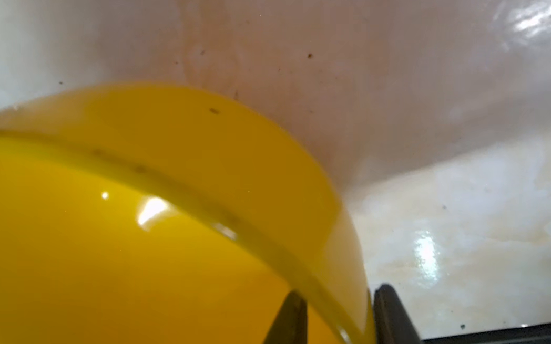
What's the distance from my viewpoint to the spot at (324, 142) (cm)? Around 11.5 centimeters.
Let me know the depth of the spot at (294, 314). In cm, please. Around 8.8 centimeters.
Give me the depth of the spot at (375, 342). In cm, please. Around 7.7 centimeters.
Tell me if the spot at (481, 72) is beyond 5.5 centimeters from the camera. Yes.
